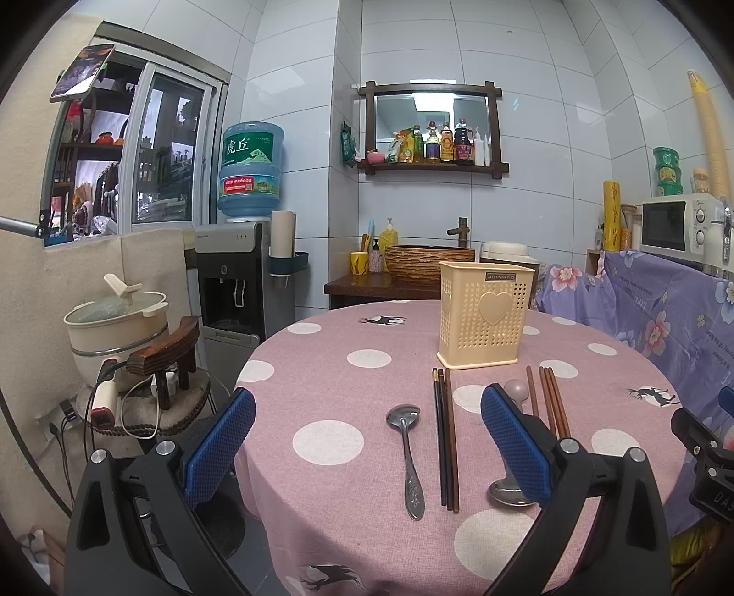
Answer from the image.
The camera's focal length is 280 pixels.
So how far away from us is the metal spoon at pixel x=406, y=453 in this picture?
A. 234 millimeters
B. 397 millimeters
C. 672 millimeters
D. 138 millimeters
A
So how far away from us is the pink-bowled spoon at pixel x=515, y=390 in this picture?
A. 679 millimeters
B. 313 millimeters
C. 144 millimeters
B
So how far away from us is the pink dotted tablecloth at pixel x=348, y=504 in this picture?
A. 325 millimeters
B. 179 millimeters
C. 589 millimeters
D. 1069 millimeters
B
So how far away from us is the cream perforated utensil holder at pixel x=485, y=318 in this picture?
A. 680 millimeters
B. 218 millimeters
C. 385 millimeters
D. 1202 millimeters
C
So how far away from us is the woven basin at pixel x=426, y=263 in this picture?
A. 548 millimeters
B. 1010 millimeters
B
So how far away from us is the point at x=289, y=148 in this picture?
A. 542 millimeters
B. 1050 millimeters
B
